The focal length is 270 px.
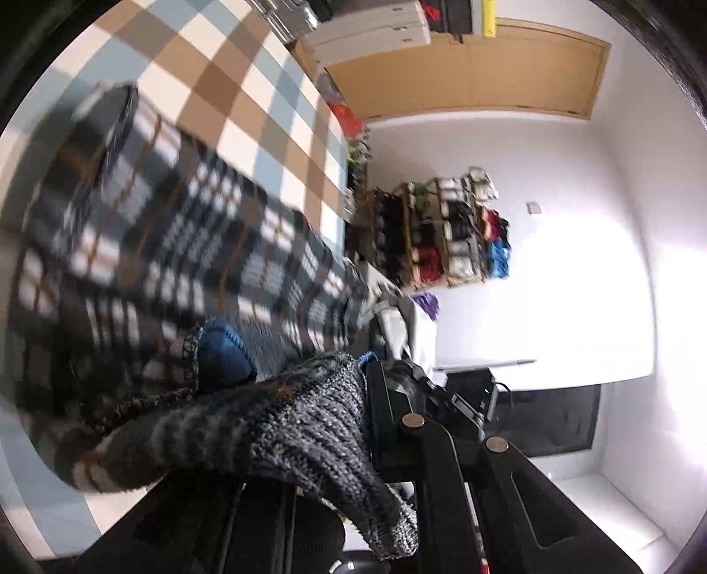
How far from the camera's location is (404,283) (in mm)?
1406

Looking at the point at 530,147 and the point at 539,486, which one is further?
the point at 530,147

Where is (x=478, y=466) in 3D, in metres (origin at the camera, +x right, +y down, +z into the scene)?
(0.038, 0.050, 0.066)

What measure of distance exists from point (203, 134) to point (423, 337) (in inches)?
19.66

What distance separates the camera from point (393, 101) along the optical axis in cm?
168.2

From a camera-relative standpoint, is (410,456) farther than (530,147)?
No

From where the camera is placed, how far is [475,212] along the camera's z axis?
1.247m

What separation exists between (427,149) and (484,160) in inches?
16.71

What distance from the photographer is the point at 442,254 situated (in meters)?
1.302

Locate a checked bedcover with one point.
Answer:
(230, 88)

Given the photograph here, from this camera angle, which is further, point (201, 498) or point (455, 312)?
point (455, 312)

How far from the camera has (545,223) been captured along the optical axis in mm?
1339

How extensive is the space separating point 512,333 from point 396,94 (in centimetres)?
182.7

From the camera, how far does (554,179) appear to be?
4.459ft

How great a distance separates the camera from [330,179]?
0.445 meters

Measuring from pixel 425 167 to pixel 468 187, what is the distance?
510mm

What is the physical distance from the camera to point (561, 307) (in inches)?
47.74

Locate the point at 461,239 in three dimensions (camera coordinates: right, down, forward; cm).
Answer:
(53.0, -30.7, 125.7)
